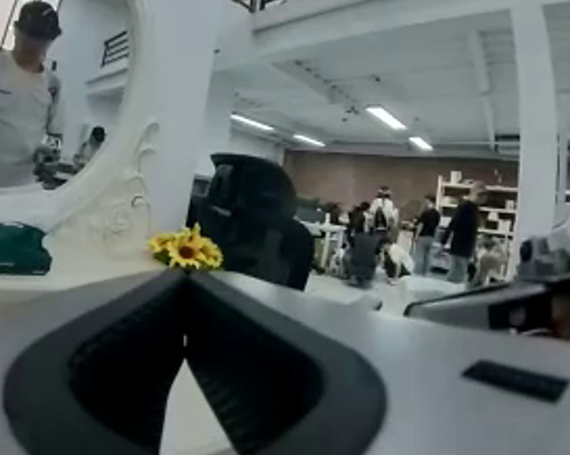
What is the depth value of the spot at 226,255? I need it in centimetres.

93.7 cm

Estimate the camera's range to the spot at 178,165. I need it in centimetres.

76.5 cm

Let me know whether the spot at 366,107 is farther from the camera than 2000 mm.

yes

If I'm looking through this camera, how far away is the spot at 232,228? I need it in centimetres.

90.0 cm

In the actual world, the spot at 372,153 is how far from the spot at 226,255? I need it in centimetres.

564.1 cm

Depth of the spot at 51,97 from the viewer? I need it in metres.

0.462 m

